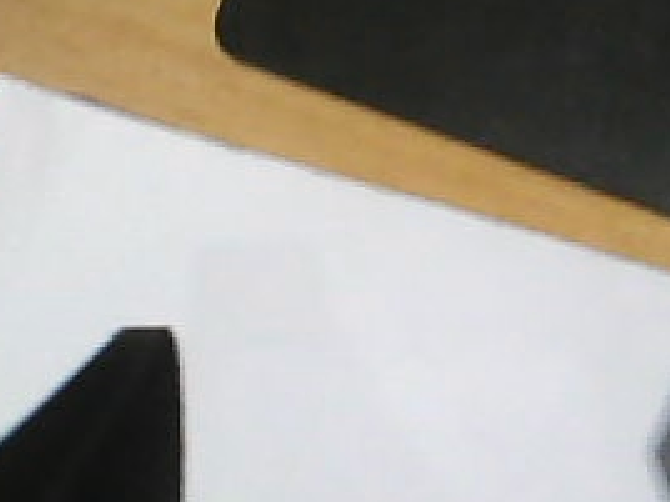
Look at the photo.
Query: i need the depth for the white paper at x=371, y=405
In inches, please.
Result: Estimated at 10.2 in.
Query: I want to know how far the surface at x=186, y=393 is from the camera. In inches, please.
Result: Depth: 11.2 in.
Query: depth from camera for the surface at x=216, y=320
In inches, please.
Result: Close to 11.2 in.
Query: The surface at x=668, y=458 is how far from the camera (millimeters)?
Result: 228 mm from the camera.
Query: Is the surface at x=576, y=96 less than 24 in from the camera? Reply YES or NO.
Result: YES.
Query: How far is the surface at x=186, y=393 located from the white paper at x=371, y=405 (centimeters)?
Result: Approximately 4.7 cm.
